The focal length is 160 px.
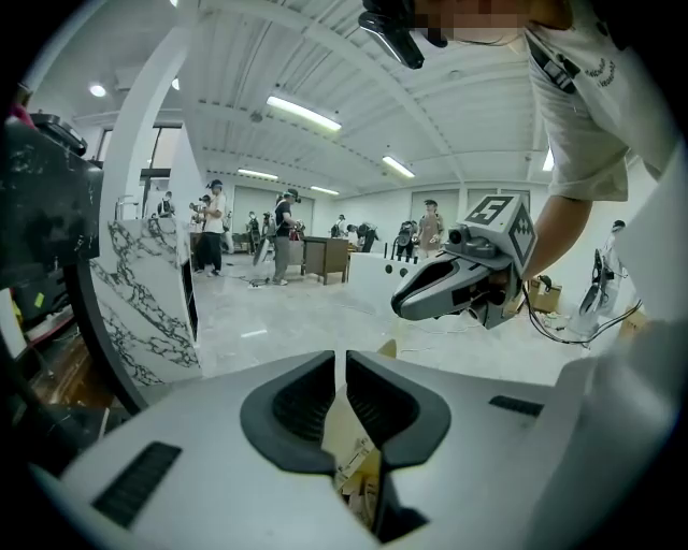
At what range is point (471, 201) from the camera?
12.840 feet

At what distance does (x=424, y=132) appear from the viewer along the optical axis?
2399mm

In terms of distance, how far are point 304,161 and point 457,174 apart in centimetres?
421.9

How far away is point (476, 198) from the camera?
3797 mm

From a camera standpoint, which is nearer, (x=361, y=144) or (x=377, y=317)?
(x=377, y=317)

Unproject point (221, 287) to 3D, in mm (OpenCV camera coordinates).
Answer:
(-1737, 235, 1998)

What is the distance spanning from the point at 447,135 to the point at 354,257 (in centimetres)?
312.5

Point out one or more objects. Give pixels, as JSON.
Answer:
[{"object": "marble-clad pillar", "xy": [141, 289]}]

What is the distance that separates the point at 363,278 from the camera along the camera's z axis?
2.259 metres

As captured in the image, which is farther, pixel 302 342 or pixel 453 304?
pixel 302 342

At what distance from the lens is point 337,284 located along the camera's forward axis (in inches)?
112.79

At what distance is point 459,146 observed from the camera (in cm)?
257.6

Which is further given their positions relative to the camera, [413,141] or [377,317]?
[413,141]

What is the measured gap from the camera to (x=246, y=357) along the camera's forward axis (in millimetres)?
880

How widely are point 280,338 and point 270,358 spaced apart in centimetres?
23.1

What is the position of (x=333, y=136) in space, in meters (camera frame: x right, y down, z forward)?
(-0.230, -2.901, 2.946)

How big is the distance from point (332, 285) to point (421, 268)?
2612 millimetres

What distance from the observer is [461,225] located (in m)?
0.182
